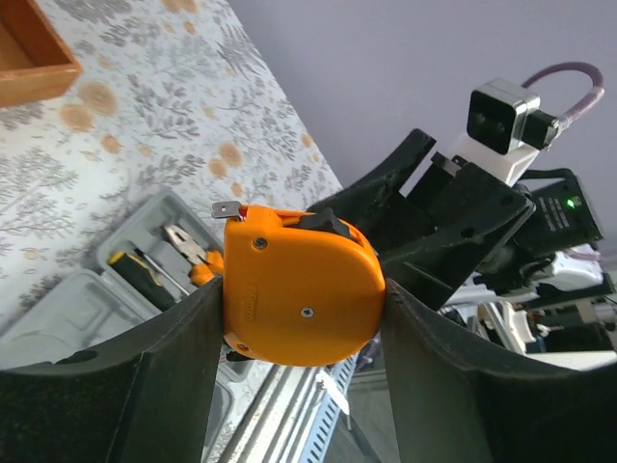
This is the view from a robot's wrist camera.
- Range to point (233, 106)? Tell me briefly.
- Looks like 58.4 cm.
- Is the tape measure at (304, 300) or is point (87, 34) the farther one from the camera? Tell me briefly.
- Point (87, 34) is the farther one.
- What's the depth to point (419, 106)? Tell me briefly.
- That's 69.9 cm.
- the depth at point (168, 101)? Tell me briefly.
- Somewhere near 47.9 cm.
